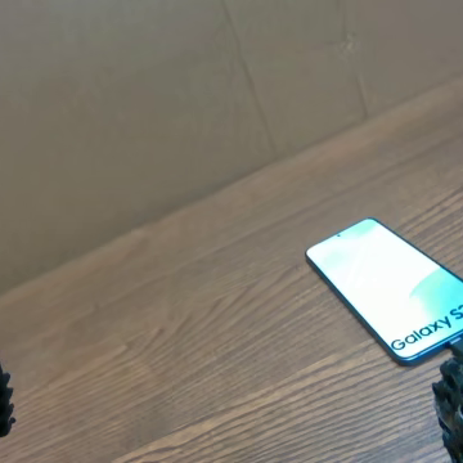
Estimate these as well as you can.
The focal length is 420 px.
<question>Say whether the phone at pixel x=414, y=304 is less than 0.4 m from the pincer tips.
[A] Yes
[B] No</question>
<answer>A</answer>
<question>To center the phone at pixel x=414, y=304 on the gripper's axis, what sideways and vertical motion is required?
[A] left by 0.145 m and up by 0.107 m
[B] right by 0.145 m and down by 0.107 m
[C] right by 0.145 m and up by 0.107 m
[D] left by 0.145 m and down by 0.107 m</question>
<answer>B</answer>
